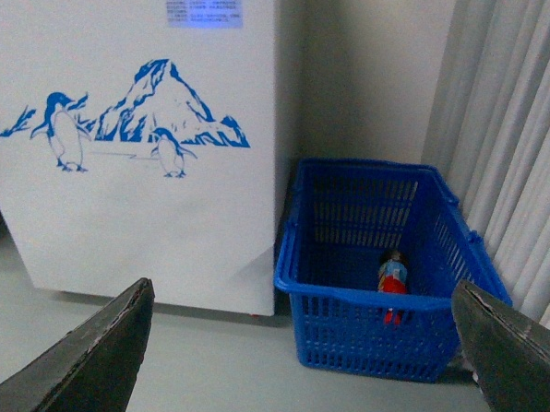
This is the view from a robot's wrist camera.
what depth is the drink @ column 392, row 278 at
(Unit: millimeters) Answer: 789mm
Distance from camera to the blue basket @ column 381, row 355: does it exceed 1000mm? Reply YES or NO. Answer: NO
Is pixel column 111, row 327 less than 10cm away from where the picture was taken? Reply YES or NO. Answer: YES
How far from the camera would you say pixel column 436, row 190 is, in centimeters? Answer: 77.2cm
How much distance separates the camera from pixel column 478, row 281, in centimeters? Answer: 55.5cm
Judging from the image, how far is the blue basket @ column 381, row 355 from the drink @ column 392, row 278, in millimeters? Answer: 193mm
